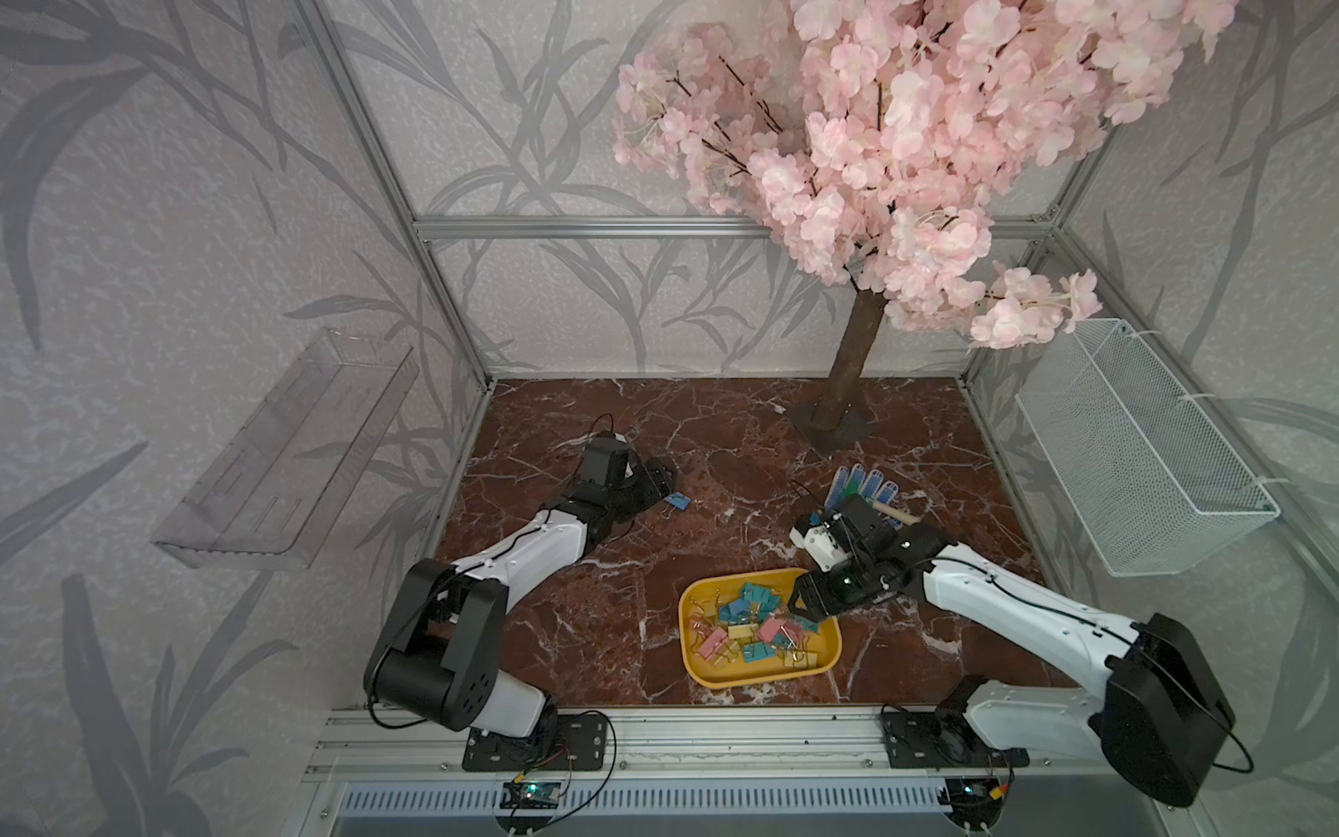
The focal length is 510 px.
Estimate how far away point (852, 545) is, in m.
0.67
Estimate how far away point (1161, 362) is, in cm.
72.4
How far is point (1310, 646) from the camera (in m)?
0.58
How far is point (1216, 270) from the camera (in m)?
0.69
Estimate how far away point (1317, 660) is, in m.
0.57
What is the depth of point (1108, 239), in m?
0.86
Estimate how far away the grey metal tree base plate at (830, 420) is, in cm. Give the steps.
Endpoints: (810, 437), (851, 403)
Actual size ~ 11.5 cm
Size in the image = sqrt((851 - 810)**2 + (437 - 403)**2) = 53 px
Depth = focal length * actual size / size in the image = 510 * 11.5 / 53 = 110.7 cm
